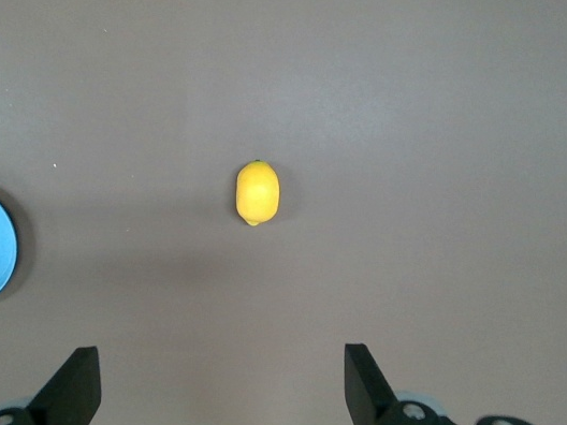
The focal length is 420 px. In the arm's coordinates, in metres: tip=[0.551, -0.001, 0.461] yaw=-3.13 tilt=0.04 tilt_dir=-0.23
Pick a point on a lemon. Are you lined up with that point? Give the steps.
Lemon: pixel (258, 194)
Going straight down, the gripper lands at: (249, 213)
Offset right in the picture ≈ 0.012 m
Offset up in the picture ≈ 0.026 m
Picture right, in the arm's axes = (cos(yaw), sin(yaw)) = (cos(-3.13), sin(-3.13)) = (-1.000, -0.012)
Picture up, in the arm's axes = (-sin(yaw), cos(yaw)) = (0.012, -1.000)
Move = offset right * picture right + offset up * picture up = 0.012 * (-1.000, -0.012) + 0.026 * (0.012, -1.000) = (-0.012, -0.026) m
Goal = tip + move = (0.551, -0.001) + (-0.012, -0.026) = (0.539, -0.027) m
Length of the move = sqrt((-0.012)^2 + (-0.026)^2) = 0.029 m
Lined up (within 0.02 m)? 0.029 >= 0.02, so no
